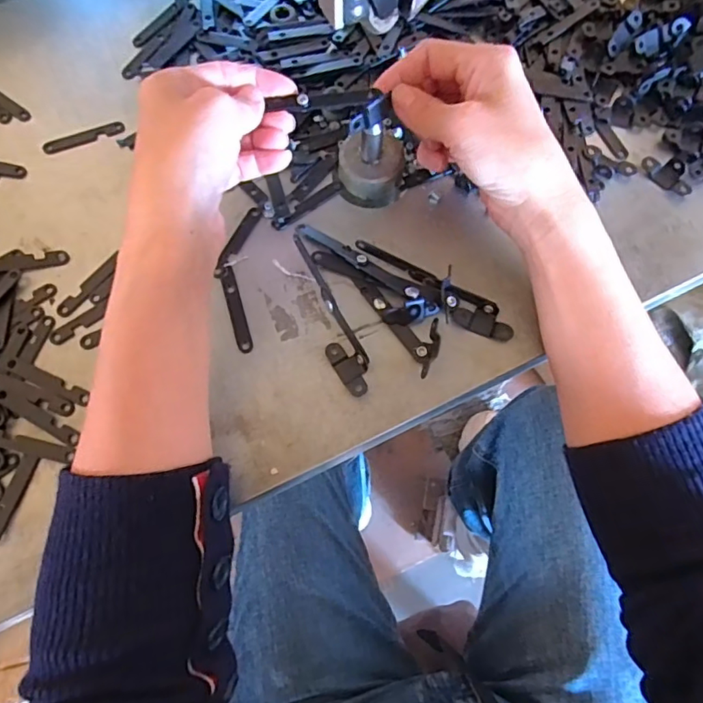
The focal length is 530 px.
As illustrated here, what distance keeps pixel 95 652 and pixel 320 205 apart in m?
0.256

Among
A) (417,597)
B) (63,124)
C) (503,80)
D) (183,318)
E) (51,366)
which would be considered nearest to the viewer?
(183,318)

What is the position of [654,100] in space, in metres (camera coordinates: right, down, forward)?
(0.198, -0.164, 0.347)

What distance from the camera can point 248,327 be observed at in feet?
0.994

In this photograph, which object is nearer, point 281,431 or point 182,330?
point 182,330

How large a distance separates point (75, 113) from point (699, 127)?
0.407 m

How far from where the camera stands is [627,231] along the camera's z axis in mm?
324

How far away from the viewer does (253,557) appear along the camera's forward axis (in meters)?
0.536

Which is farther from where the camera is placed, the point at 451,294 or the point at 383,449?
the point at 383,449

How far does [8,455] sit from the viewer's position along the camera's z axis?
27.7 cm

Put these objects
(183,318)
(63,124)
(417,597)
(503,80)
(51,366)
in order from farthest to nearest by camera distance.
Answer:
(417,597), (63,124), (51,366), (503,80), (183,318)

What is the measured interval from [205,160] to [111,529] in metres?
0.157

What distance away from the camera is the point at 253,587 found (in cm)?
52.0

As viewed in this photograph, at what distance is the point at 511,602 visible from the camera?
47.9 cm

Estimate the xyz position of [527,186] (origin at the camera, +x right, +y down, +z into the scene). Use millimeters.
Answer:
(83, -78, 252)

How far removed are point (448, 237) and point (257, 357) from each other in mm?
137

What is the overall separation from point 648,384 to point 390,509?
86.2cm

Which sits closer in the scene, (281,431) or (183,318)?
(183,318)

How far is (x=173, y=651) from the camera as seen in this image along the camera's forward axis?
21.4 cm

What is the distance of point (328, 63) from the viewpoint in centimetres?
35.4

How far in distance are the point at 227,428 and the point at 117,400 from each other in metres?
0.078

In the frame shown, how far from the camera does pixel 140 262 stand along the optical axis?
210 mm

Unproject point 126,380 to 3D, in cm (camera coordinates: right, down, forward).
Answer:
(-9.2, 1.2, 21.5)
